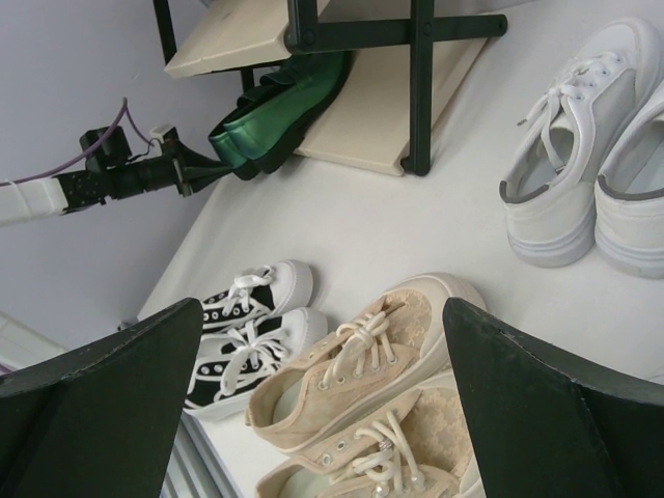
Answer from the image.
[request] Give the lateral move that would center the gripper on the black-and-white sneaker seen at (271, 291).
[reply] Approximately 74 mm to the left.
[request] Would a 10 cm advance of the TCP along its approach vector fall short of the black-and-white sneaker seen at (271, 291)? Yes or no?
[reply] Yes
